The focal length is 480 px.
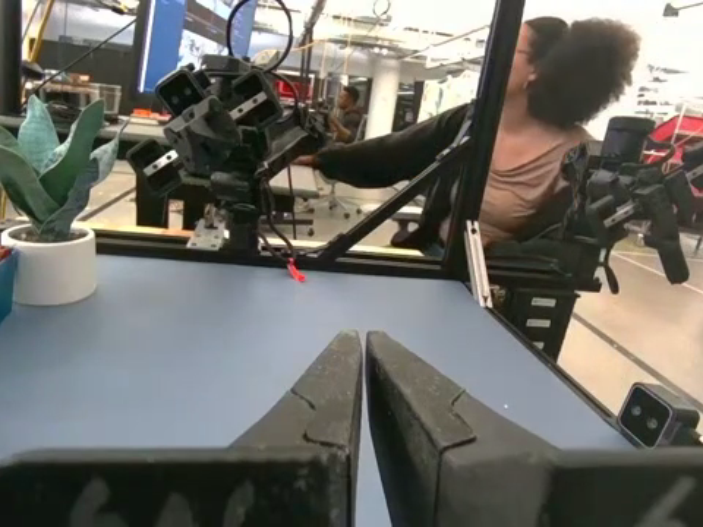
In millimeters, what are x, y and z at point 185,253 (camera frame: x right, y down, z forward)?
(-264, -15, 737)

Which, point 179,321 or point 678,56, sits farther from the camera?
point 678,56

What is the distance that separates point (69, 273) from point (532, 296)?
2.385 feet

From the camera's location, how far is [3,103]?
1.039 metres

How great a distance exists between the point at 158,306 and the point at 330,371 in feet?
1.717

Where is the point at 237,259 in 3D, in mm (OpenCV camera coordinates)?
(-184, -6, 757)

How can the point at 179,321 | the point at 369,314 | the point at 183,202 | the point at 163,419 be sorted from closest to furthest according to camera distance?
the point at 163,419 → the point at 179,321 → the point at 369,314 → the point at 183,202

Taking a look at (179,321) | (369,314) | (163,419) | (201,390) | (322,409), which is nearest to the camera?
(322,409)

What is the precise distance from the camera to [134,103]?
0.980 meters

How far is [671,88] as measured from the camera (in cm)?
380.5

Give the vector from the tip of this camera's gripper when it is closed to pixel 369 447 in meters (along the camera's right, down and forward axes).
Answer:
(0.011, 0.122, 0.256)

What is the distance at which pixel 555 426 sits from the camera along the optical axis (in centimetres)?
43.9

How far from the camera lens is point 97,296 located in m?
0.555

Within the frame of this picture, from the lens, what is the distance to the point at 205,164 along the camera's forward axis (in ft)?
1.856

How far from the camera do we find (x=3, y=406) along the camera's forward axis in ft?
1.134

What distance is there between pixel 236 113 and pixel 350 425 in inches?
20.85

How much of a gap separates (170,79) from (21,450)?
411 mm

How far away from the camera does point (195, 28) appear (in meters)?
1.103

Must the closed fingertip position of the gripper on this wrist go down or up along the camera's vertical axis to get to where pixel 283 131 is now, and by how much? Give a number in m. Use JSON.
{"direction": "up", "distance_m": 0.245}

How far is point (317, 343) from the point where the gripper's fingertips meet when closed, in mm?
421

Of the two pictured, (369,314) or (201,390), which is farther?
(369,314)

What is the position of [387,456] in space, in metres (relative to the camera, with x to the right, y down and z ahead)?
(0.006, 0.034, 0.085)

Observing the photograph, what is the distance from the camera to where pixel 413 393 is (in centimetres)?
7.5

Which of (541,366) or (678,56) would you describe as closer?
(541,366)

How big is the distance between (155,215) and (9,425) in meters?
0.860

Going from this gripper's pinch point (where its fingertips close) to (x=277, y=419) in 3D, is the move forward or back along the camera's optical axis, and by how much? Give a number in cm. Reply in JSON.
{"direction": "back", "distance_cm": 4.5}

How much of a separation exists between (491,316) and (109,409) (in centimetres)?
50.9
